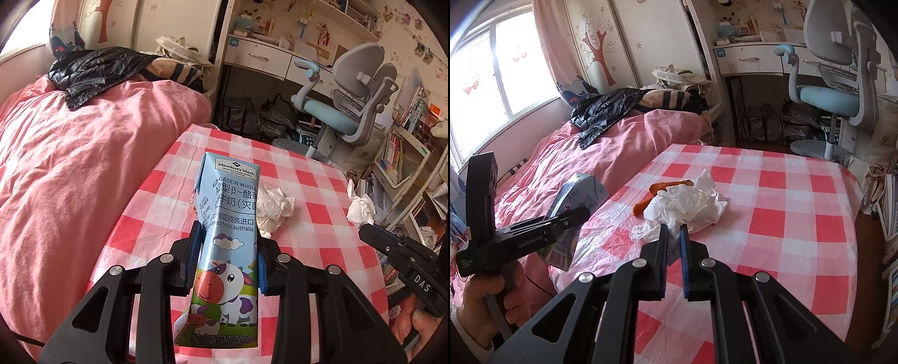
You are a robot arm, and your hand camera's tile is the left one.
When you look at this photo, can you tell me which of the two, the blue milk carton near (227, 240) or the crumpled white tissue near (273, 207), is positioned farther away from the camera that took it?

the crumpled white tissue

how much further back is the black jacket near (95, 70) compared to the red-and-white checked table near (317, 213)
Report lengths in metres.

around 0.125 m

ok so pixel (214, 111) and pixel (202, 266), which one is further away from the camera in this shot

pixel (214, 111)

From the viewpoint of this shot, is pixel (282, 122) under 1.9 m away?

yes

What's the depth to pixel (309, 56), in metres?

around 1.086 m

What's the 3D distance the crumpled white tissue near (273, 207) to the blue milk carton near (227, 240), in metres?

around 0.172 m

Roughly how much farther back than pixel (267, 211) is pixel (231, 156), in metres?

around 0.144 m

Work out how far pixel (185, 283) is from the camera's viewpoint. Report lengths in metres.

around 0.066 m

